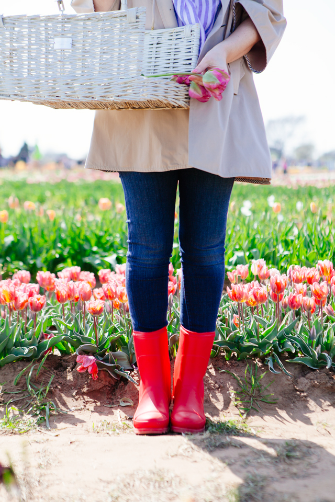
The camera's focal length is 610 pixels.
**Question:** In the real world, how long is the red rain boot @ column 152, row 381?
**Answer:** 0.3 m

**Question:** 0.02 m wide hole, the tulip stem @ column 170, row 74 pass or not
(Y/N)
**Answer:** Y

